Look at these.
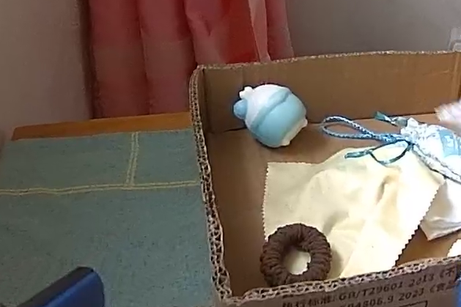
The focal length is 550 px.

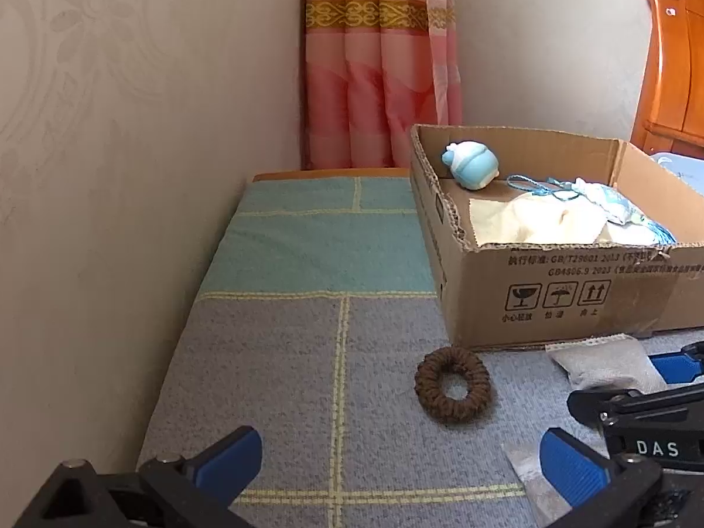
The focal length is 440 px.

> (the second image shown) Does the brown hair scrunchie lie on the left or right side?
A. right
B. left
A
